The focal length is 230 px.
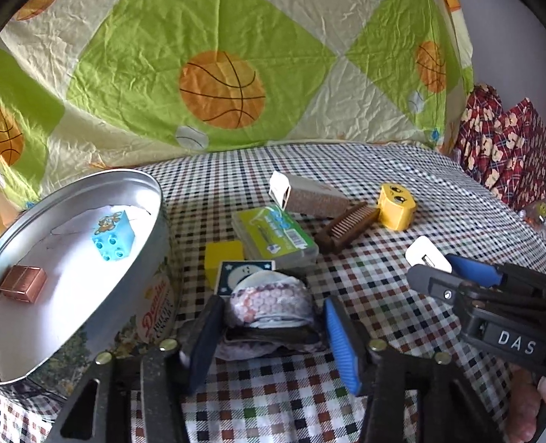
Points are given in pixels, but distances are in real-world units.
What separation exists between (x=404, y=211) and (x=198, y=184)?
0.276m

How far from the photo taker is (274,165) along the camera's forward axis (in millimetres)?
380

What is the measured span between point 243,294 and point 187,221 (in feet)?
0.536

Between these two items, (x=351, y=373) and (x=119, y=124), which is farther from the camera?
(x=119, y=124)

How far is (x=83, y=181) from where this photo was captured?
0.215 metres

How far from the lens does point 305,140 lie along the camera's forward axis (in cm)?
47.6

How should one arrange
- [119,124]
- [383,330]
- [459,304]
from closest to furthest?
[459,304] < [383,330] < [119,124]

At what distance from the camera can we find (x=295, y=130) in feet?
1.484

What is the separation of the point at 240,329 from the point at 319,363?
5.9 cm

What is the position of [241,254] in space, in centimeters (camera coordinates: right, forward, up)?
(-2.3, 16.8, -2.4)

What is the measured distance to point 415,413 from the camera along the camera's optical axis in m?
0.081

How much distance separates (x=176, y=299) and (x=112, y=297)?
69mm

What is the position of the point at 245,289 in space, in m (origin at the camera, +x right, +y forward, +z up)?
(-0.014, 0.110, -0.033)

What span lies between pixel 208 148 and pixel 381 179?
0.330 meters

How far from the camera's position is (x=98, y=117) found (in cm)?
30.7

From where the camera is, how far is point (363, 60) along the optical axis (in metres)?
0.381

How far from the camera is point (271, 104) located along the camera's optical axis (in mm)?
401

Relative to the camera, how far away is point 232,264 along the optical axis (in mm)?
151

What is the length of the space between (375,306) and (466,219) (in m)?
0.247

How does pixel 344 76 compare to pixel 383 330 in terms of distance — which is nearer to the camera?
pixel 383 330

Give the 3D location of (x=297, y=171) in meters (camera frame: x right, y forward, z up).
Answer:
(0.038, 0.359, 0.080)

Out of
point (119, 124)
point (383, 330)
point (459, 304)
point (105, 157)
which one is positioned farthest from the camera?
point (105, 157)

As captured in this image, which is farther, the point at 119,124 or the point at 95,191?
the point at 119,124
